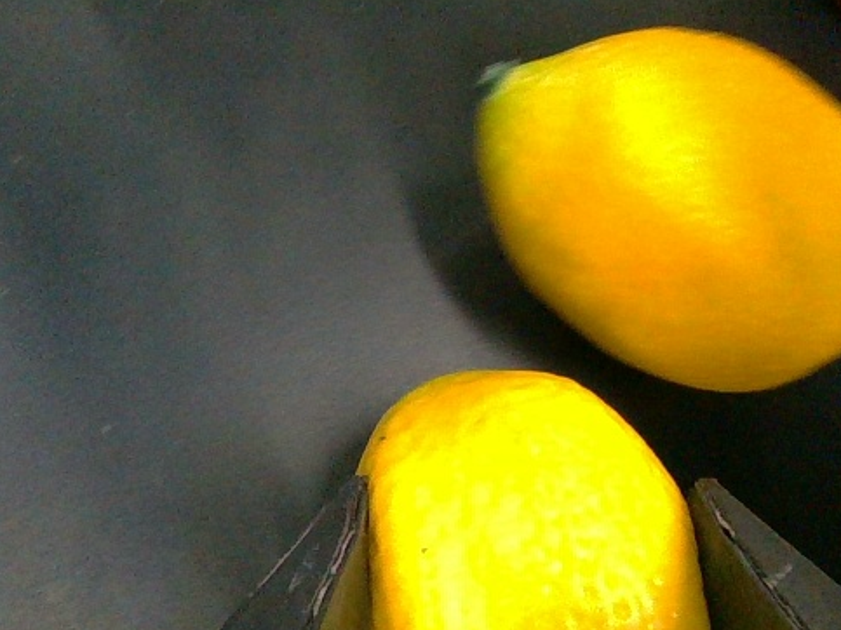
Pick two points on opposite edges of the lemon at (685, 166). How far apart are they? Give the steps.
Real span ≈ 6.6 cm
Edges: (647, 31), (750, 389)
Apparent span = √((750 − 647)² + (389 − 31)²) = 373 px
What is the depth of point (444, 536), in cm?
8.8
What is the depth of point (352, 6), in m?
0.175
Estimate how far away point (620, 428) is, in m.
0.101
